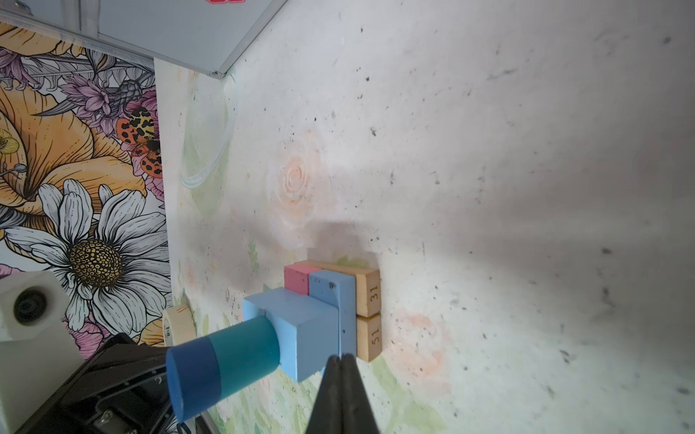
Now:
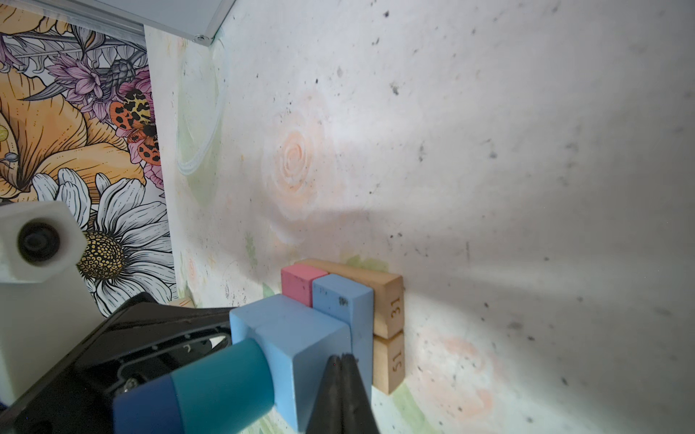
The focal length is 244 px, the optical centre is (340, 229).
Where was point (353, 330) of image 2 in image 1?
[340, 308]
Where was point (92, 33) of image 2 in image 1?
[104, 56]
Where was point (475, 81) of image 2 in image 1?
[425, 132]
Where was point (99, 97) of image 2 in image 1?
[107, 113]
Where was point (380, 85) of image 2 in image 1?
[363, 128]
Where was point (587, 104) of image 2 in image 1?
[487, 153]
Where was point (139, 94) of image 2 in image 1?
[145, 112]
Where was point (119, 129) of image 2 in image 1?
[124, 144]
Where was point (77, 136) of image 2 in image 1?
[84, 149]
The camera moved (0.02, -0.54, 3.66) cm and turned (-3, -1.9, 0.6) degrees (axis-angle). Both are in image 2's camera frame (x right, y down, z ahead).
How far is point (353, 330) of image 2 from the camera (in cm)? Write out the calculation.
In image 1: (340, 308)
Lens distortion: small
Corrected for the turn = (340, 308) rotated by (3, 1.9, -0.6) degrees = (349, 294)
Disparity in y = 294 - 330 = -36 px
Pixels from centre = 294 - 229 = 65 px
Depth = (focal length * move down - pixels from centre * move ahead) / disparity = (244 * (-0.54) - 65 * 3.66) / (-36) = (-131.76 - 237.9) / (-36) = -369.66 / (-36) = 10.3 cm
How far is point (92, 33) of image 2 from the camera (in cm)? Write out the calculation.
In image 1: (104, 56)
Lens distortion: small, but non-square pixels can throw off triangulation
Estimated depth ~ 49.1 cm
